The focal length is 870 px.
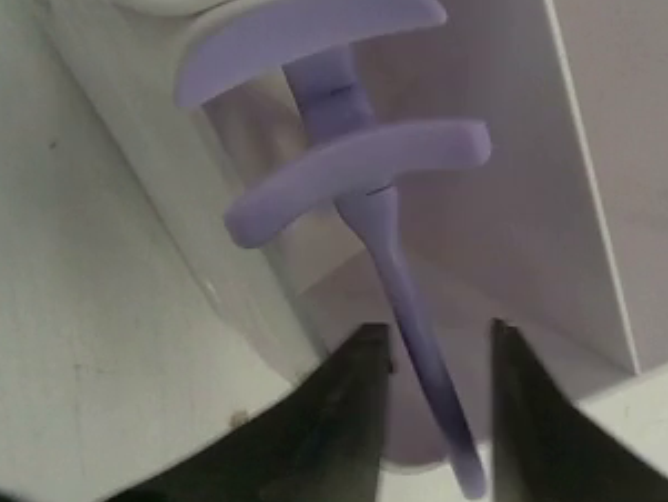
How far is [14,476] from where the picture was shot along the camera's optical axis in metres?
0.20

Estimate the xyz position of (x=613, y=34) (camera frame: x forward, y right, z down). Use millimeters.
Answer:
(184, 61, -48)

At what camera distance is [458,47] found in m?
0.14

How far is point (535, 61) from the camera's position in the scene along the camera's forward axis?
0.426ft

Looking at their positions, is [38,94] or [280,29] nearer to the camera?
[280,29]

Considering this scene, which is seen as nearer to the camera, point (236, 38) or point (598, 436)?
point (598, 436)

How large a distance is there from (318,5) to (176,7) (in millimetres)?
18

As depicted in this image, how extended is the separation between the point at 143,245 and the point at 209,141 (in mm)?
81

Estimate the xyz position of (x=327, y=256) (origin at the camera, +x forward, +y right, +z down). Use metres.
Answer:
(0.223, -0.001, 0.001)

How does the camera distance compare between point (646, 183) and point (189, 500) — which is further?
point (646, 183)

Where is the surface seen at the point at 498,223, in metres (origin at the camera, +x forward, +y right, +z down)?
(0.164, 0.032, -0.005)

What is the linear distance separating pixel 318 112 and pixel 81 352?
0.10 metres

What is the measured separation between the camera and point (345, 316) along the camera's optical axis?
0.679 feet

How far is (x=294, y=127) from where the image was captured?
5.88 inches

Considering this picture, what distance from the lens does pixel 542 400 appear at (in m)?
0.10

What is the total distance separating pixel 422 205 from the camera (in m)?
0.18

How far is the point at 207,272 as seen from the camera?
19.3 centimetres

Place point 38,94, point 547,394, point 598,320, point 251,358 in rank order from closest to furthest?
point 547,394
point 598,320
point 38,94
point 251,358

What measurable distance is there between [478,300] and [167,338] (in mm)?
76

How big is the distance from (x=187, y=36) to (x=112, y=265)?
93 millimetres

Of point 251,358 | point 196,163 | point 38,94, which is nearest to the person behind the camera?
point 196,163

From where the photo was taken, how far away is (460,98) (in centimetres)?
15.1
